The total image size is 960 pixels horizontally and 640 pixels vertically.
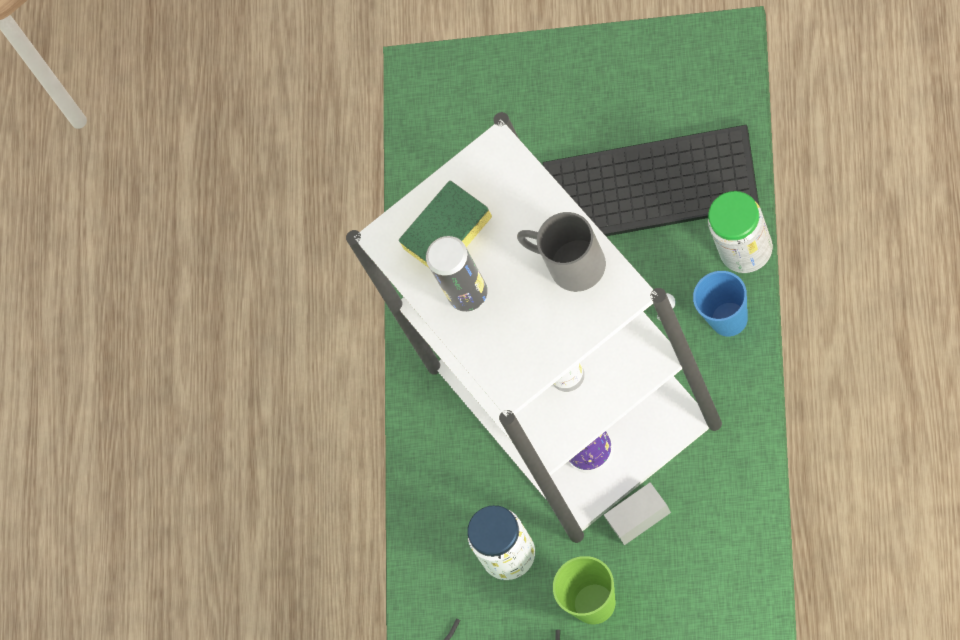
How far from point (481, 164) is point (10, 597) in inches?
65.43

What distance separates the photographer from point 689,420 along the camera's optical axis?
506.2 centimetres

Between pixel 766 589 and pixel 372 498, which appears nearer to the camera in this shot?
pixel 766 589

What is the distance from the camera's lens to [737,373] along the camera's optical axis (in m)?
5.083

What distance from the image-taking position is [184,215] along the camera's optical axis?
6.239m

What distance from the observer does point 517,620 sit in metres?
5.017

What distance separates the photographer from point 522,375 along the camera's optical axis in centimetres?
461.9

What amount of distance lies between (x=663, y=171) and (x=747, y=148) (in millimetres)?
124

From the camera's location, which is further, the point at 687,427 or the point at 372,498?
the point at 372,498

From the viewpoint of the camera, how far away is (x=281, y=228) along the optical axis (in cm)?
619.1

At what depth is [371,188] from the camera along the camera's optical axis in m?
6.183

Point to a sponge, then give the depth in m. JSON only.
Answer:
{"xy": [445, 221], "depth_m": 4.687}

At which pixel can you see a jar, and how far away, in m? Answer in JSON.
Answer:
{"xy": [500, 542], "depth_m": 4.941}

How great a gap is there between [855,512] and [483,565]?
97.8cm

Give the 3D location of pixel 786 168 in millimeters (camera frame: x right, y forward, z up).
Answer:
(510, 6036, 252)

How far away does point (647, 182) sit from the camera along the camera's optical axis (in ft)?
17.071

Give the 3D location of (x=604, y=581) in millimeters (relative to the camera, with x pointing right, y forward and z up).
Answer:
(171, 4984, -359)

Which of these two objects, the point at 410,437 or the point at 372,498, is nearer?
the point at 410,437

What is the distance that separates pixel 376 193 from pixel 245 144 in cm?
26.0
